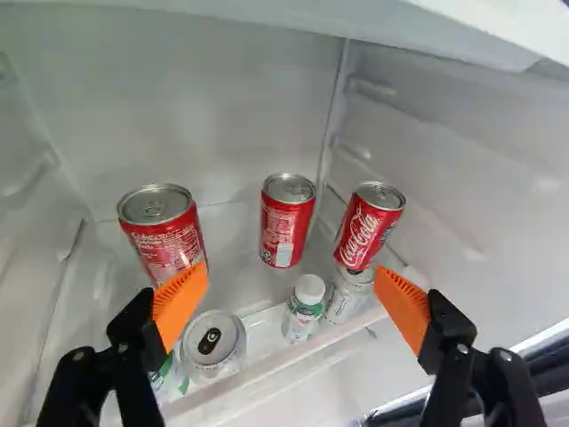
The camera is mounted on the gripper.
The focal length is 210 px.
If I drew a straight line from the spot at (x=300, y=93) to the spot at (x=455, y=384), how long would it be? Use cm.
around 34.6 centimetres
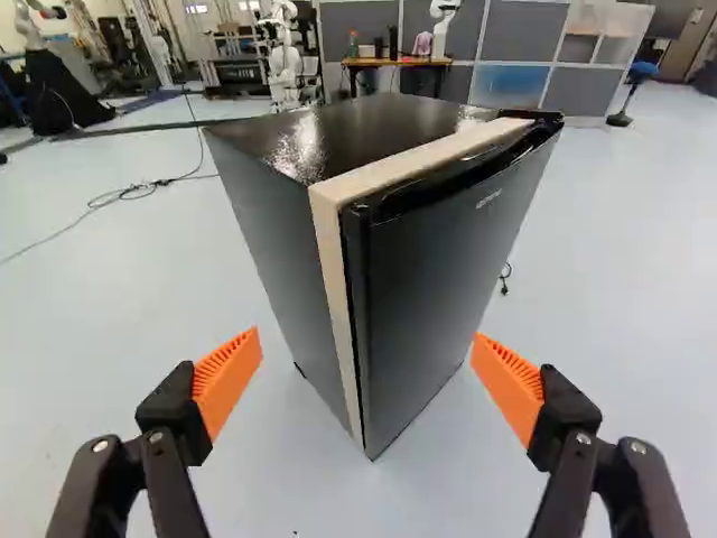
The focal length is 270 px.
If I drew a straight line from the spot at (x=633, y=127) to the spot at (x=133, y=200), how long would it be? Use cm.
around 558.2 centimetres
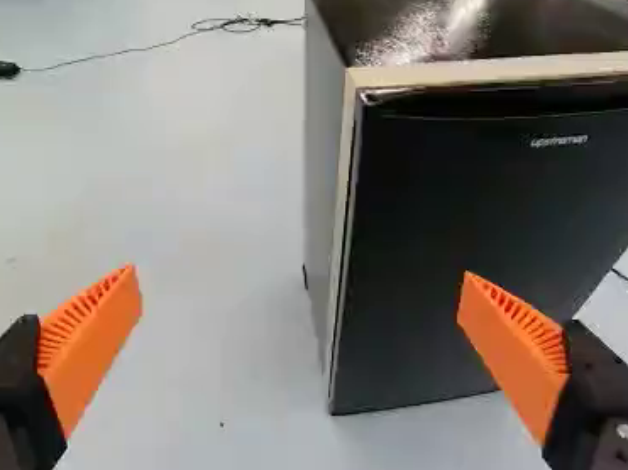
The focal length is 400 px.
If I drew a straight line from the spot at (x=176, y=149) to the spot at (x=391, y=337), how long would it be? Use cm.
around 127.3 centimetres
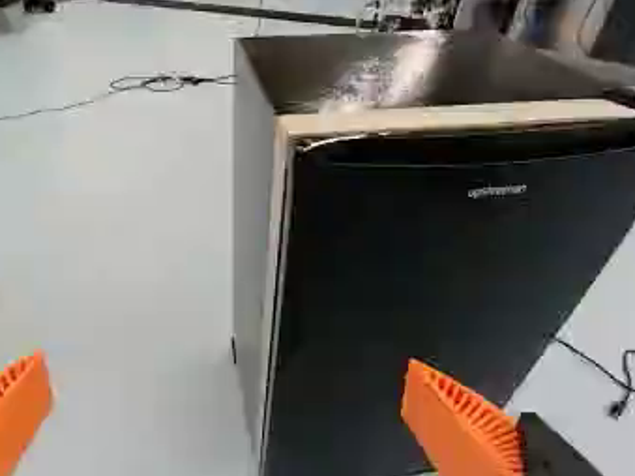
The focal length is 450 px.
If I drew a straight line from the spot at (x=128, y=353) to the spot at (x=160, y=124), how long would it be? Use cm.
around 157.2 centimetres
